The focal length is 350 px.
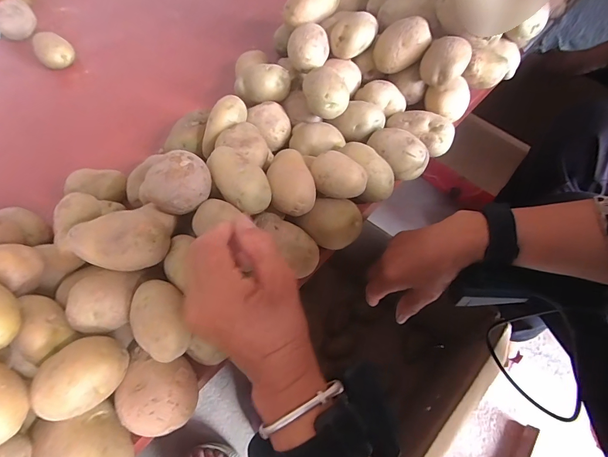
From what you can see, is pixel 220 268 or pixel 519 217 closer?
pixel 220 268

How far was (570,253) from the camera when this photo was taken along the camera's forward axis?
1.027ft

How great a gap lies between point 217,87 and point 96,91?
167mm

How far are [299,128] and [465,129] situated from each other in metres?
0.353

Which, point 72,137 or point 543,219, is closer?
point 543,219

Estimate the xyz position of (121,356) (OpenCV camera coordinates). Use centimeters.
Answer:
(-13.8, 9.7, 26.8)

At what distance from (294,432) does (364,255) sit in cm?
52.4

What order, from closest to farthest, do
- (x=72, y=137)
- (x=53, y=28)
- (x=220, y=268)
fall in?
(x=220, y=268) → (x=72, y=137) → (x=53, y=28)

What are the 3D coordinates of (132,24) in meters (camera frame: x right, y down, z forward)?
(-0.260, -0.307, 0.535)

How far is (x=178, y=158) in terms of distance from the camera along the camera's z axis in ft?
0.993

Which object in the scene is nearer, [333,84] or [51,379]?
[51,379]

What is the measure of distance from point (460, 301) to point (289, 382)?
20.7cm

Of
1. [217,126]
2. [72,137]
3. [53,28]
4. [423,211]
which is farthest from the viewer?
[423,211]

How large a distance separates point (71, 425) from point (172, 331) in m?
0.098

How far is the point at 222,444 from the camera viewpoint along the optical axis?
24.16 inches

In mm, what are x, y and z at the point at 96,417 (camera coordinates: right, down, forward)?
(-157, 143, 268)

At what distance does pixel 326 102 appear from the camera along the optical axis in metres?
0.392

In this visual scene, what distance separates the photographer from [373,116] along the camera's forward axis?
0.412 m

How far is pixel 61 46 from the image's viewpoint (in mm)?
486

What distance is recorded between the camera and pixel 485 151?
2.014ft

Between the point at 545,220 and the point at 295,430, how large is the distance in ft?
0.918

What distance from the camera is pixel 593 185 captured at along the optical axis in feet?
1.393

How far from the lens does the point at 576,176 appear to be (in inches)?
17.00
